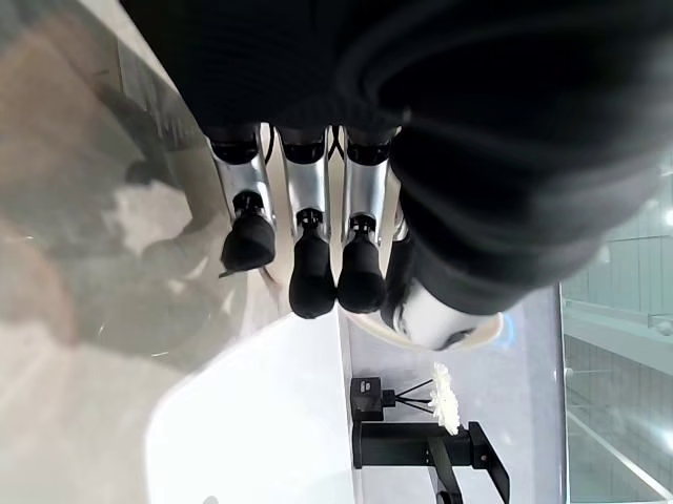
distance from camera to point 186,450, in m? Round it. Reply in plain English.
The z-distance from the camera to point 186,450 is 0.12 meters.
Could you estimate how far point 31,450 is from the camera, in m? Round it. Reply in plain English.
In this image, the depth of point 31,450 is roughly 0.07 meters.
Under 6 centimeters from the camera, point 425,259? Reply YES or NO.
NO
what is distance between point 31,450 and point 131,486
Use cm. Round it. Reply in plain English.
The distance from point 31,450 to point 131,486 is 3 centimeters.
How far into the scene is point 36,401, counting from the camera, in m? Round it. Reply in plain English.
Relative to the camera, point 36,401 sits at a depth of 0.07 meters.
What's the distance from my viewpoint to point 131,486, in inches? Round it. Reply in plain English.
The distance from the camera to point 131,486 is 4 inches.
